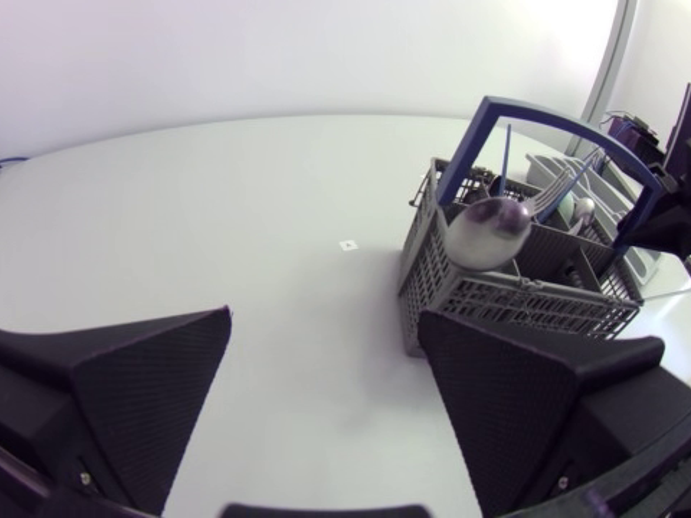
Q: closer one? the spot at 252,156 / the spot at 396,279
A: The spot at 396,279.
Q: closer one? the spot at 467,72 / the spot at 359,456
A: The spot at 359,456.
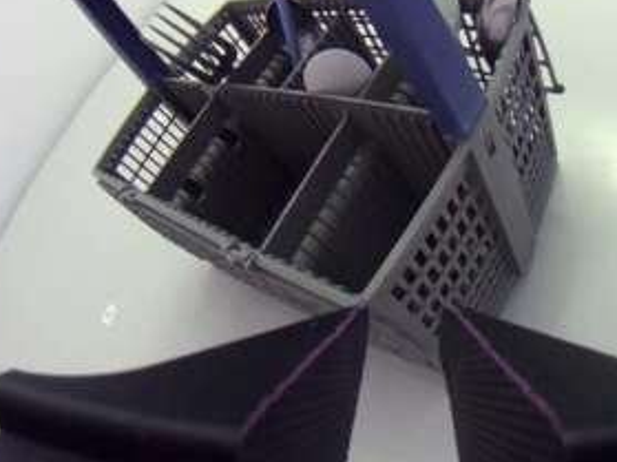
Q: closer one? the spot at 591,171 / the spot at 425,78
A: The spot at 425,78.
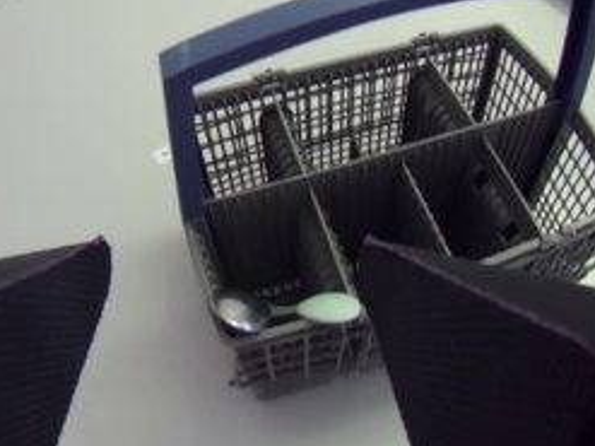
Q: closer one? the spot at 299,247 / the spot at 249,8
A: The spot at 299,247.
